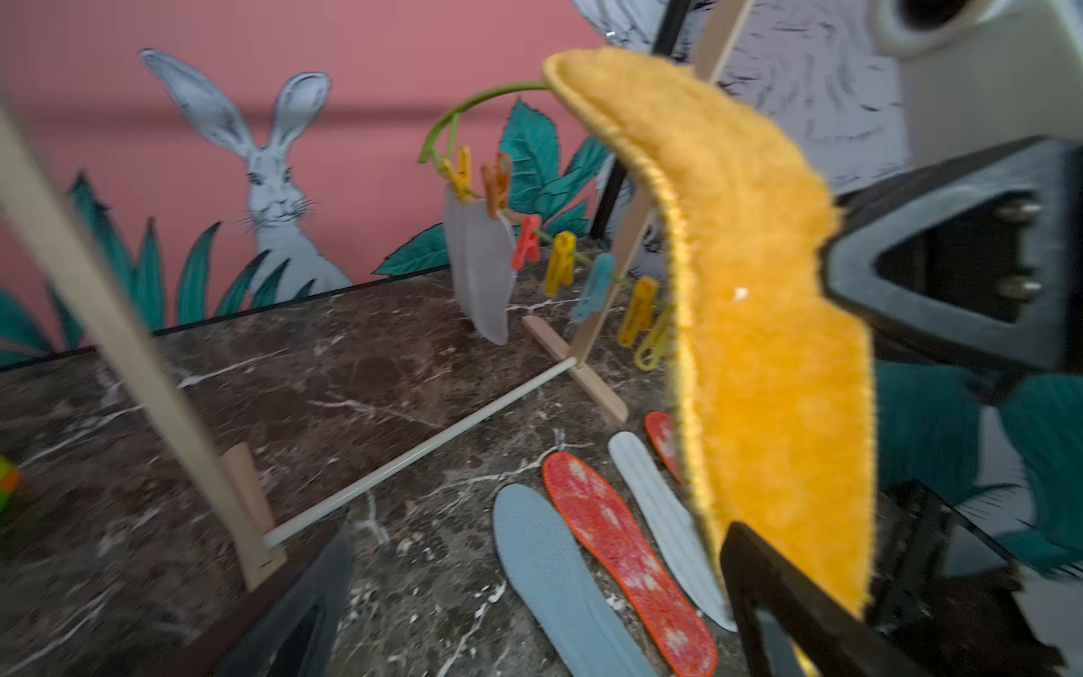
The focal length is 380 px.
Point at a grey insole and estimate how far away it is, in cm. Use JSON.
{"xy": [543, 562], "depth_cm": 39.4}
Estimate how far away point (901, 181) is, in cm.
12.3
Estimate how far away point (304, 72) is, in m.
0.441
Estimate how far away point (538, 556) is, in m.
0.396
